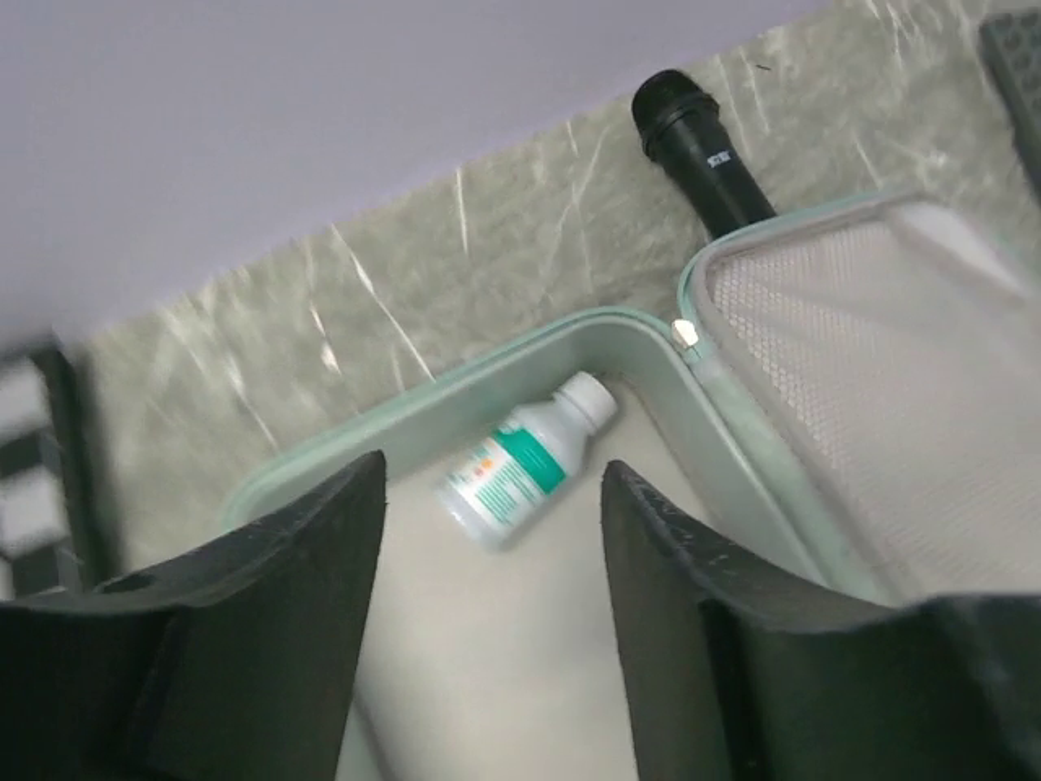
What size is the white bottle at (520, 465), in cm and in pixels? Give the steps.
Actual span ~ 9.7 cm
Opposite edges: (462, 525), (601, 385)
Span in the image = sqrt((601 - 462)**2 + (525 - 385)**2) = 197 px
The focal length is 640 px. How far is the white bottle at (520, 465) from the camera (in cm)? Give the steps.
Depth = focal length * actual span / span in the image = 640 * 9.7 / 197 = 31.5 cm
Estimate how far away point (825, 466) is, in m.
0.255
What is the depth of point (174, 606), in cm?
6.2
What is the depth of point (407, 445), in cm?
32.0
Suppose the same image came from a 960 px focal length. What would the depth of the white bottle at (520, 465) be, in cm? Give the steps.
Depth = focal length * actual span / span in the image = 960 * 9.7 / 197 = 47.3 cm
